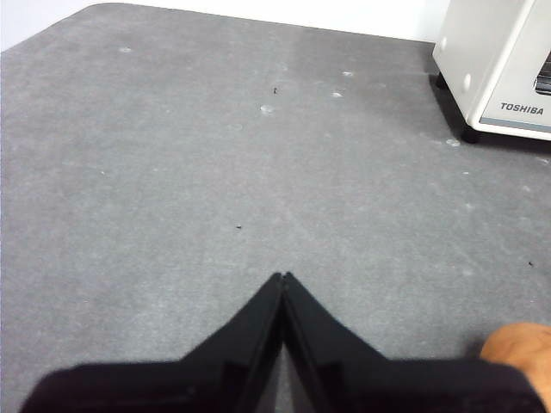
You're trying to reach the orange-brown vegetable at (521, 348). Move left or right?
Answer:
Right
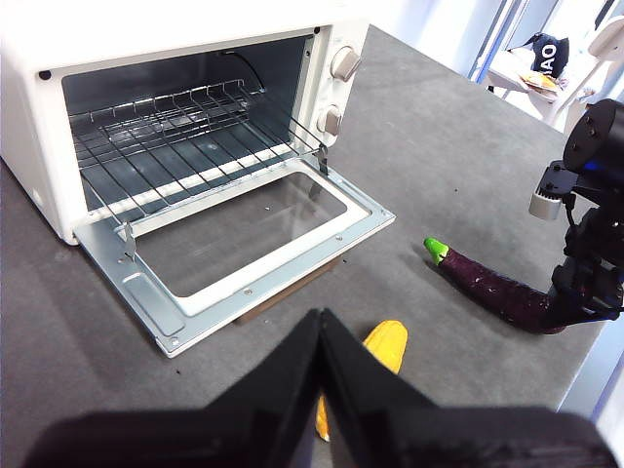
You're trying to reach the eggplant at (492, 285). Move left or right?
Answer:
Right
